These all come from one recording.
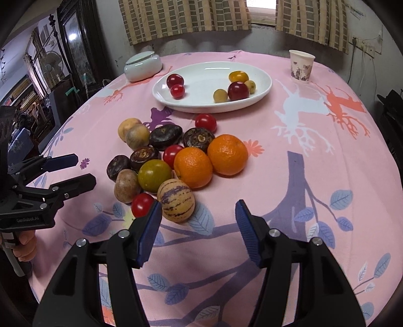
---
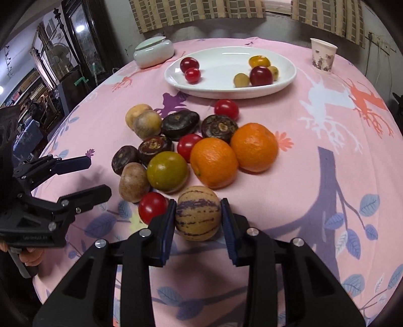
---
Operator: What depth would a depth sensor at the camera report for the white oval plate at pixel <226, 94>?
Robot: 187 mm
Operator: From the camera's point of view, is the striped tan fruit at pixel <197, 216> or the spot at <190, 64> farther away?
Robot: The spot at <190, 64>
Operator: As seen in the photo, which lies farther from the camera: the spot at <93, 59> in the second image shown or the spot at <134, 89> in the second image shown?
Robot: The spot at <93, 59> in the second image shown
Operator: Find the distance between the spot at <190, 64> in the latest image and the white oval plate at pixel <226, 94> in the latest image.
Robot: 139 mm
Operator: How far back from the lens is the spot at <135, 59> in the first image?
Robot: 395 mm
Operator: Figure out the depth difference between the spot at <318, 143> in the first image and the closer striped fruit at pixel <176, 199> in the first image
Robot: 51 mm
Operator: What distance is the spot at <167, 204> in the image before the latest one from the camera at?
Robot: 131 mm
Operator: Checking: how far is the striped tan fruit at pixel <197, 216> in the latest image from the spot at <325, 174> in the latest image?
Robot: 141 mm
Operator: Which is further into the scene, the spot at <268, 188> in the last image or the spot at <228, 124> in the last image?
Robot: The spot at <228, 124> in the last image
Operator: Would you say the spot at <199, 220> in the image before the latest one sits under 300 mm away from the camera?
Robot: Yes
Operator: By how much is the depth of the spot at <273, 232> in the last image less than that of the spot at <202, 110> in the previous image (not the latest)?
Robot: 117 mm
